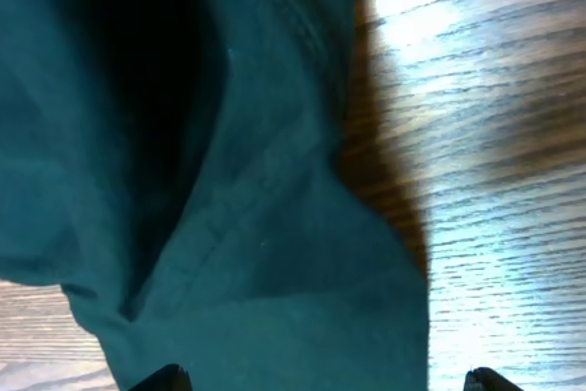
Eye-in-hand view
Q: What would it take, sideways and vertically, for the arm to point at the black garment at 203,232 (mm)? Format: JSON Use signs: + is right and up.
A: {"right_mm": -46, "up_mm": 4}
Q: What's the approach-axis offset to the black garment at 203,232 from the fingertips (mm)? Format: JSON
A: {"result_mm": 74}
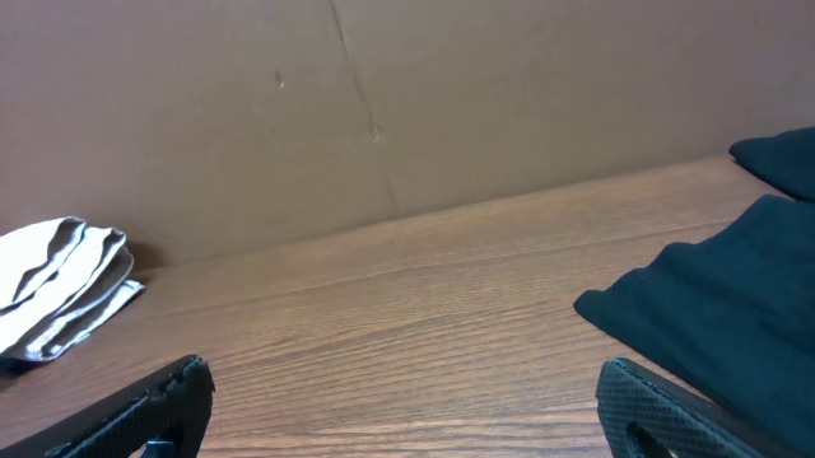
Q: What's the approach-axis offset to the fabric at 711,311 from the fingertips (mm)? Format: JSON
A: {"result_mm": 196}
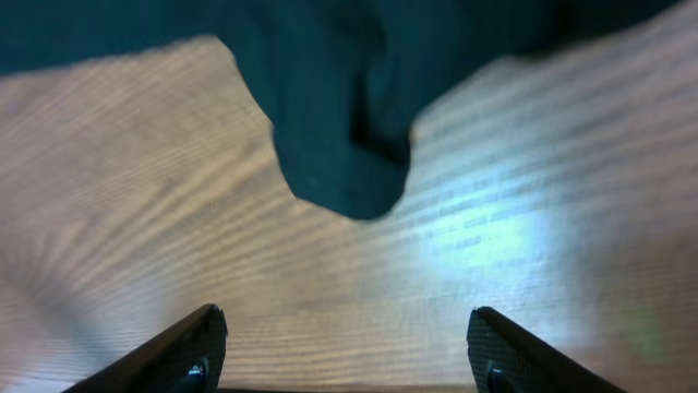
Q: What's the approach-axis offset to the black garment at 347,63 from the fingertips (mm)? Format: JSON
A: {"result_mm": 83}
